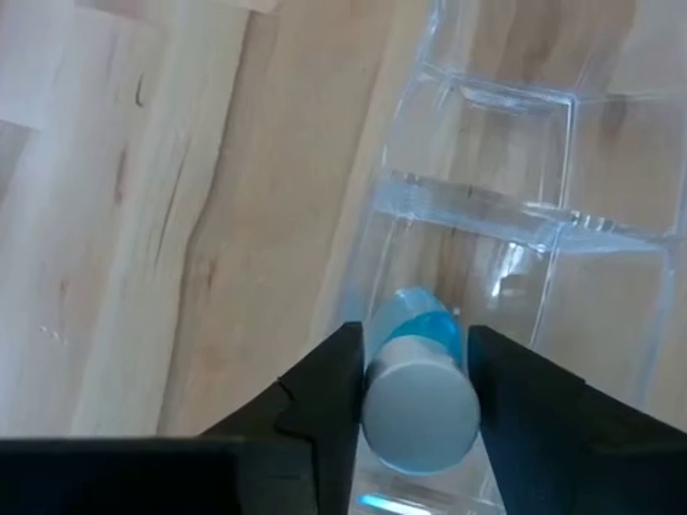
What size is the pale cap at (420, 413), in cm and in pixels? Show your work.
Physical span ≈ 2.7 cm
Opposite edges: (420, 336), (420, 474)
Span in pixels = 474 − 336 = 138 px
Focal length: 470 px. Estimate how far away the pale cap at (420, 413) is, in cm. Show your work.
Distance = focal length × physical span ÷ span in pixels = 470 × 2.7 ÷ 138 = 9.2 cm
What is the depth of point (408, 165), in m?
0.185
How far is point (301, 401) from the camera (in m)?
0.068
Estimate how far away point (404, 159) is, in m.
0.185
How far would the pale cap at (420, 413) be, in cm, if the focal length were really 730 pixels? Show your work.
Distance = focal length × physical span ÷ span in pixels = 730 × 2.7 ÷ 138 = 14.3 cm
